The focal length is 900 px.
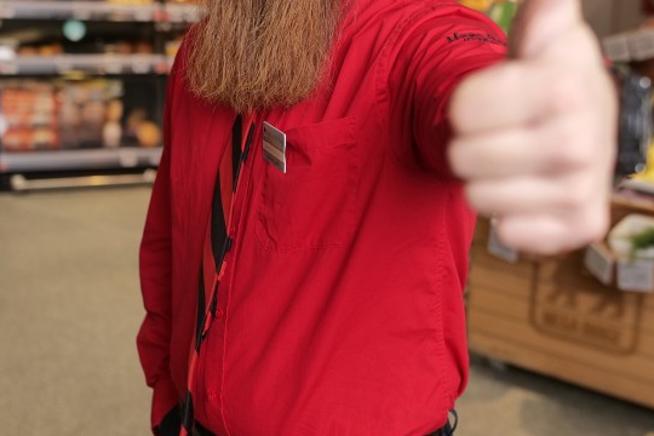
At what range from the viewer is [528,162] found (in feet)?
1.89

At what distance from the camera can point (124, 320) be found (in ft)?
14.0

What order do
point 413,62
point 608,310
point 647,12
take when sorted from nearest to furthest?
point 413,62, point 608,310, point 647,12

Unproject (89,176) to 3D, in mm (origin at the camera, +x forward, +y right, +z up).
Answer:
(6906, -1809, 324)

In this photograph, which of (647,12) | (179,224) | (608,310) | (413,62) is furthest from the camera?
(647,12)

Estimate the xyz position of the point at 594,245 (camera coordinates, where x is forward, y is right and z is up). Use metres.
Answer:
(3.18, 0.96, -0.10)

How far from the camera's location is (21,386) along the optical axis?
3.60 m

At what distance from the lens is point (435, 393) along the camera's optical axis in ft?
4.12

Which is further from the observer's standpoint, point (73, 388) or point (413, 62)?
point (73, 388)

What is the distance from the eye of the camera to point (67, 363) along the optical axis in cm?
381

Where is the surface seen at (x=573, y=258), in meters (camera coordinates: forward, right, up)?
(3.44, 0.95, -0.16)

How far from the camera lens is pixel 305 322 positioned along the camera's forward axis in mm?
1172

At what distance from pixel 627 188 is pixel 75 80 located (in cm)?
465

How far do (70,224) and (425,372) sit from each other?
481 centimetres

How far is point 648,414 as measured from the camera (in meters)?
3.51

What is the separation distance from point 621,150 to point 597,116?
148 millimetres

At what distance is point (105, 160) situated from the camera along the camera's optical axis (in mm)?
6729

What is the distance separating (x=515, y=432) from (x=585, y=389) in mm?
528

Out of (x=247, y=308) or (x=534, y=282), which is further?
(x=534, y=282)

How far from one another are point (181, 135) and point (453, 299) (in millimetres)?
496

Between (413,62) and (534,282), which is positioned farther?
(534,282)

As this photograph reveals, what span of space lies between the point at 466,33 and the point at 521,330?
2.80 metres

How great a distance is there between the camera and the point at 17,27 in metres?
6.73
